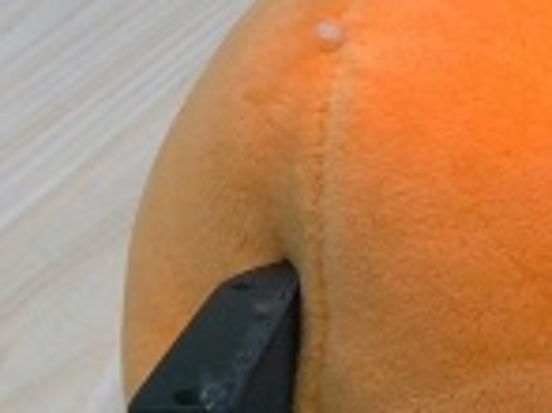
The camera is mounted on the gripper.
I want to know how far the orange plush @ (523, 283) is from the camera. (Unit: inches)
2.9 inches
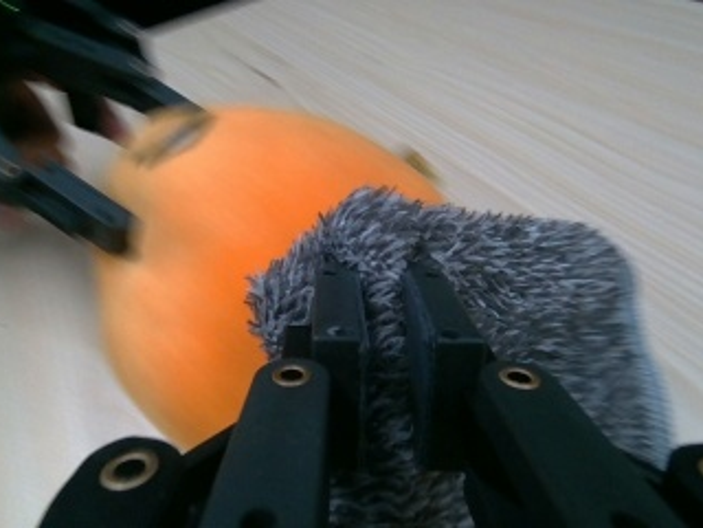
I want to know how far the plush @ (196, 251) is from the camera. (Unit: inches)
5.1 inches
